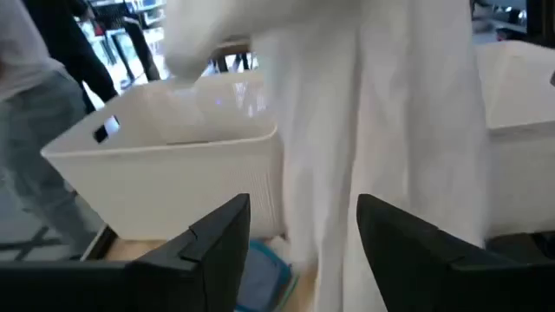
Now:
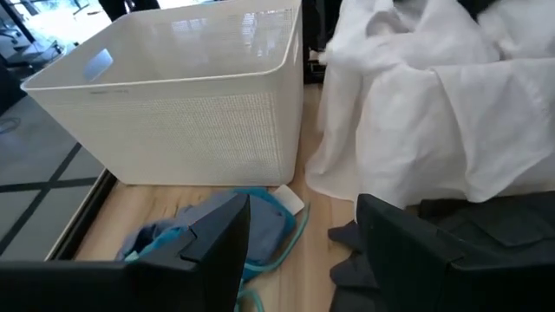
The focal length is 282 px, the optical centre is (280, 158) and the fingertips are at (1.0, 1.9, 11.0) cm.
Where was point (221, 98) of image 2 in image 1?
[221, 162]
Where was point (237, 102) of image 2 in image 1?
[235, 166]
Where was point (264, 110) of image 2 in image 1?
[259, 172]
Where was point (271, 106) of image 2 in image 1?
[266, 168]
